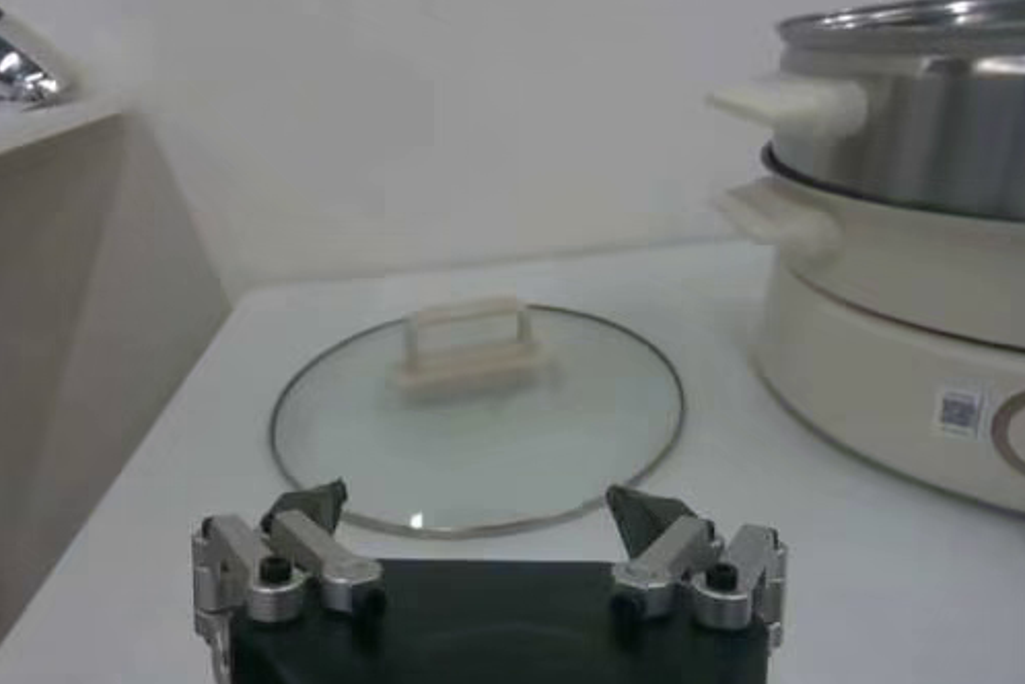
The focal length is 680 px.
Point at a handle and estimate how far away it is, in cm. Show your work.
Position in the image: (809, 108)
Edges: (707, 97), (866, 113)
Apparent size = √((866 − 707)² + (113 − 97)²) = 160 px
Actual size ≈ 7.8 cm
Depth = focal length × actual size ÷ apparent size = 680 × 7.8 ÷ 160 = 33.1 cm
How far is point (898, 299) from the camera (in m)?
0.318
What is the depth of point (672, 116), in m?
0.637
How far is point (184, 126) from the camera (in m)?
0.643
